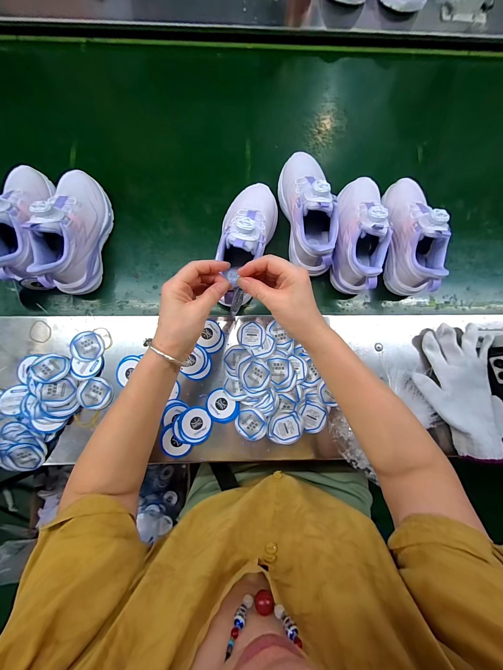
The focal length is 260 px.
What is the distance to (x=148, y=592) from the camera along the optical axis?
0.213m

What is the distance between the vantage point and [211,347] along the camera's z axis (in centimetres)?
42.5

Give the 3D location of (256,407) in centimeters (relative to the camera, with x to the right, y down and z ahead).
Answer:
(0.8, 11.5, 40.5)

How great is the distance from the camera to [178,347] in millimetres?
292

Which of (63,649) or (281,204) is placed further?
(281,204)

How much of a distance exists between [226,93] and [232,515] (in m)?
0.718

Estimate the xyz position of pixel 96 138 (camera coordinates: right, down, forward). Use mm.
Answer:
(-293, -372, 484)

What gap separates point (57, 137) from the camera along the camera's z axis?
481 millimetres

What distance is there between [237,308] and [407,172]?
444 mm

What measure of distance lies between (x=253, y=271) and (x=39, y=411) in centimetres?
37.9

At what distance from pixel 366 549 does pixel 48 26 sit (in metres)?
0.978

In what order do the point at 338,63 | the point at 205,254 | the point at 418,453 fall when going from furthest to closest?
the point at 338,63 > the point at 205,254 > the point at 418,453

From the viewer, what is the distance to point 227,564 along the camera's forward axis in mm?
254

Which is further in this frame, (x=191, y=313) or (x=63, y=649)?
(x=191, y=313)

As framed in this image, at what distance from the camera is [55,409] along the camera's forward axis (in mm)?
379

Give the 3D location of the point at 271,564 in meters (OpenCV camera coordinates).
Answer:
(0.021, 0.239, 0.267)

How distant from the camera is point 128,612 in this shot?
0.642ft

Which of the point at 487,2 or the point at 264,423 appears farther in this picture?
the point at 487,2

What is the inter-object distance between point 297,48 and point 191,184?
14.63 inches

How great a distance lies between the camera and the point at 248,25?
48.9 cm

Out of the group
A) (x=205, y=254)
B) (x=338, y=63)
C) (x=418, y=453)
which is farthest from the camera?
(x=338, y=63)

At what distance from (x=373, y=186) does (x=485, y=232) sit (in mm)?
251

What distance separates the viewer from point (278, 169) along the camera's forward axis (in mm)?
483
